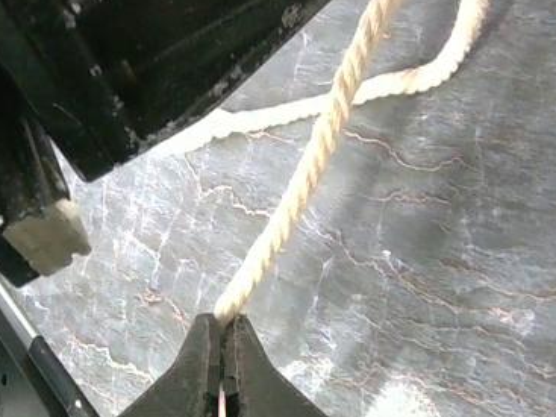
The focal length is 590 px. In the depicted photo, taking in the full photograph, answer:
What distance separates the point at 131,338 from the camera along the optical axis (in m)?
0.242

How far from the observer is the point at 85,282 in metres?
0.266

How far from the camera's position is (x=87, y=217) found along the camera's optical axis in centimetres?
26.9

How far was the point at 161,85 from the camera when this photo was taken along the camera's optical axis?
0.085 metres

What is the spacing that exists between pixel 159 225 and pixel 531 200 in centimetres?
14.0

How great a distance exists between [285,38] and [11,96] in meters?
0.041

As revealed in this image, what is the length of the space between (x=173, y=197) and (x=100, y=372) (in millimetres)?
87

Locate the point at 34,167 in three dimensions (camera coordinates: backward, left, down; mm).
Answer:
(-73, 31, -5)

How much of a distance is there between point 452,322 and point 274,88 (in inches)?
3.83

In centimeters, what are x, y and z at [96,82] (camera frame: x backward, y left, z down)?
(-7.5, 2.3, -1.6)

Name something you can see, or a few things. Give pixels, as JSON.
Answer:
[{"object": "cream cord", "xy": [327, 122]}]

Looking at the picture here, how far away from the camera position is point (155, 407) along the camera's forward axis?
8.7cm

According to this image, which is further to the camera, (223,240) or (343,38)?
(223,240)

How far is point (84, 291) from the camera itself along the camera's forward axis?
0.874ft

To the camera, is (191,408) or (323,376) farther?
(323,376)

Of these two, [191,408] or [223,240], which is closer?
[191,408]

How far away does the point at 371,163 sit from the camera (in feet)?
0.595

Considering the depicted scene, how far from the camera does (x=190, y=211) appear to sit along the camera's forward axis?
228mm
